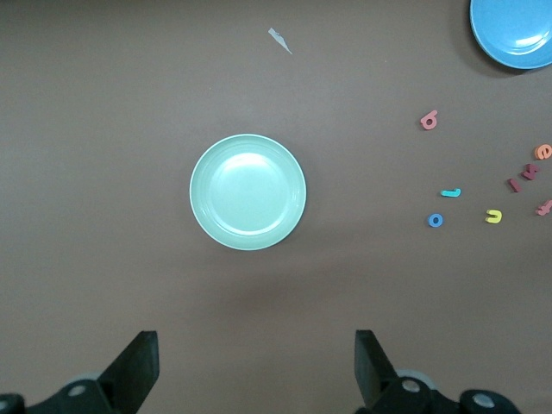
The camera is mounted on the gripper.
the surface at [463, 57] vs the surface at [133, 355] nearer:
the surface at [133, 355]
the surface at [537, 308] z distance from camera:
0.628 metres
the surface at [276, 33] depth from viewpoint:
0.557 metres
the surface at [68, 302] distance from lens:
0.612 metres
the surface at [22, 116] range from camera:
0.567 metres
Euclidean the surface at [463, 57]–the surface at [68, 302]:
0.827 metres
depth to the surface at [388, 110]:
0.577 metres
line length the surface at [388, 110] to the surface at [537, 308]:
0.470 metres
